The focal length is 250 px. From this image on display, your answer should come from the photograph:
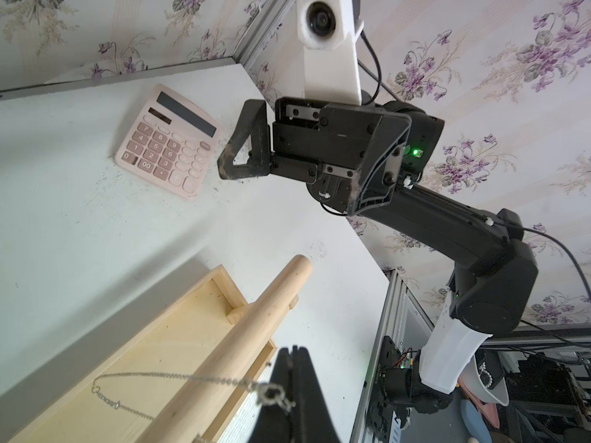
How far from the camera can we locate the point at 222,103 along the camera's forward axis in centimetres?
53.0

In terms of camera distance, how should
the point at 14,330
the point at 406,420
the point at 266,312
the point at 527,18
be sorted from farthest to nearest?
the point at 406,420
the point at 527,18
the point at 14,330
the point at 266,312

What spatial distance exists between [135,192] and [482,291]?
471mm

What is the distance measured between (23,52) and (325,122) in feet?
1.257

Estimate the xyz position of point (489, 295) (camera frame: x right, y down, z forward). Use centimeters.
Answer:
(23.1, 8.2, 29.8)

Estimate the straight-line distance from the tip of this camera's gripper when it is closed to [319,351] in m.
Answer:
0.433

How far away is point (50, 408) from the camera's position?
8.53 inches

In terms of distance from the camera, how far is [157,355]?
30.8 cm

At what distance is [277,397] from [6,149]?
0.403m

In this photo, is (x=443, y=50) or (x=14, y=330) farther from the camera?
(x=443, y=50)

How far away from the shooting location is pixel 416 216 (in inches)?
12.02

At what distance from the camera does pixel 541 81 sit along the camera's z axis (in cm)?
45.3

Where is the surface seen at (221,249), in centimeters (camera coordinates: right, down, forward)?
(-12.4, 4.4, 41.5)

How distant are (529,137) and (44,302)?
0.807 meters

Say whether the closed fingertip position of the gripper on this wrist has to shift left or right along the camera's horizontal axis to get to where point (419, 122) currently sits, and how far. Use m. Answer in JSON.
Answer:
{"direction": "right", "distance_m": 0.129}

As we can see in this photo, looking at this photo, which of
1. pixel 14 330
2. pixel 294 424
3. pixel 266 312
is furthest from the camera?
pixel 14 330

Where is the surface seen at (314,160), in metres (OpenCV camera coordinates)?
(0.018, -0.055, 0.238)

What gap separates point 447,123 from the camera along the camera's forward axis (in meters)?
0.548

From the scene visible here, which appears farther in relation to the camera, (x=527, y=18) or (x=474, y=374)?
(x=474, y=374)

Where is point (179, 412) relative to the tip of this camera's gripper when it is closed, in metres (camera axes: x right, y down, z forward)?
(-0.047, 0.024, 0.006)

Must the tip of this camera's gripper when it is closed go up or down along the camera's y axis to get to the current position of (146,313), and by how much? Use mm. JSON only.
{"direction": "down", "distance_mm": 61}

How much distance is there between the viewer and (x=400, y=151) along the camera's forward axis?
18.6 cm

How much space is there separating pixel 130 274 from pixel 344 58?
334mm

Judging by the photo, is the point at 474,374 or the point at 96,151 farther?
the point at 474,374

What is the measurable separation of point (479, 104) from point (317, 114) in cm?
47.7

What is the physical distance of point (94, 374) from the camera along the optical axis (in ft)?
0.794

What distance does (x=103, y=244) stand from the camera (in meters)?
0.310
